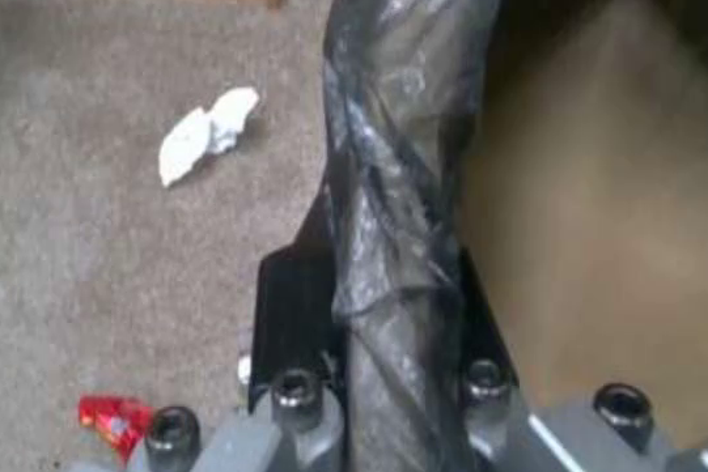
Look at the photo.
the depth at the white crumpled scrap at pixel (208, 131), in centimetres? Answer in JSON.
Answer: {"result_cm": 65.4}
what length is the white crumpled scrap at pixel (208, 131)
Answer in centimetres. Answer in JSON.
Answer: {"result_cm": 11.3}
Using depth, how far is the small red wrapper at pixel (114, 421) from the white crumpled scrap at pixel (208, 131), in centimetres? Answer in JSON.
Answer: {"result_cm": 24.0}
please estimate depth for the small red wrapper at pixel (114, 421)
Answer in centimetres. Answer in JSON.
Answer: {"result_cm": 51.8}
